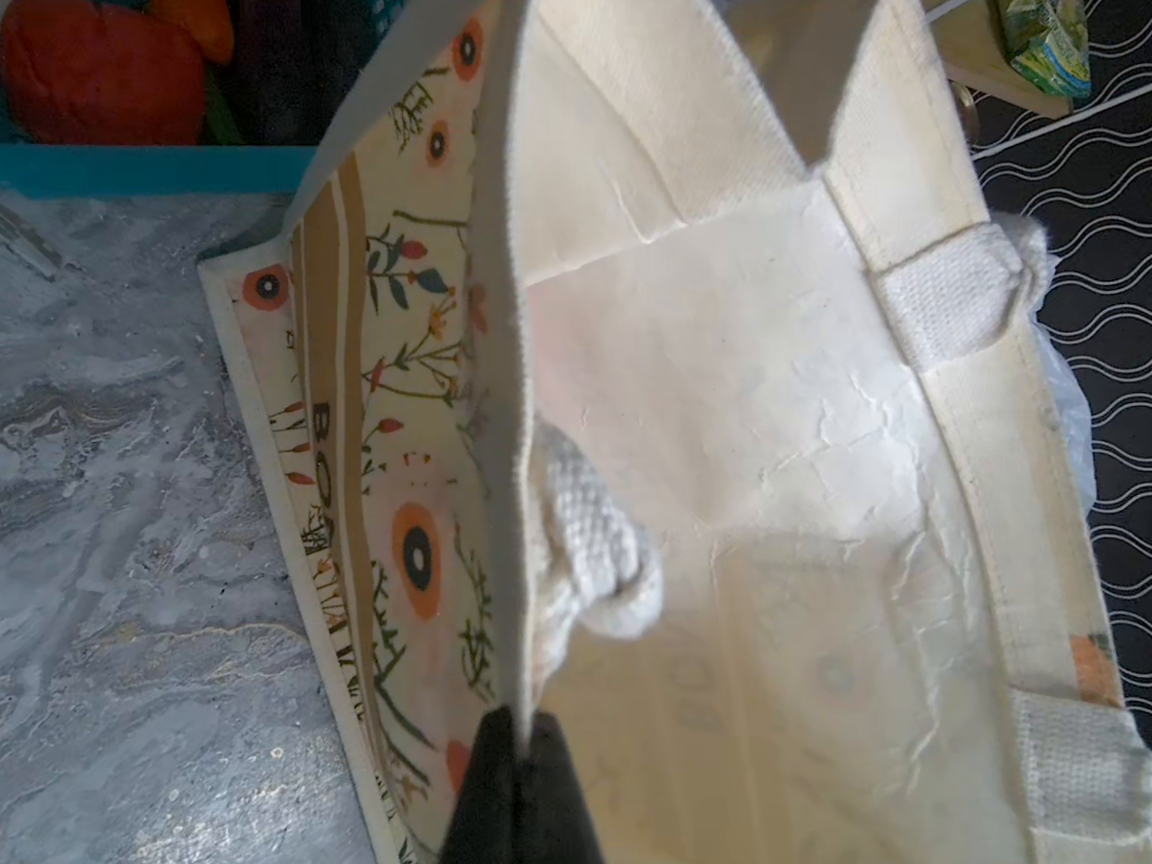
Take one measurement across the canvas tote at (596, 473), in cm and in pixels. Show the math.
Physical size ≈ 33.3 cm
Endpoints: (282, 541), (1043, 378)
Size in pixels = √((1043 − 282)² + (541 − 378)²) = 778 px
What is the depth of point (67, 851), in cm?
27.6
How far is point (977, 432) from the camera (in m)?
0.214
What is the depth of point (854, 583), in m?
0.245
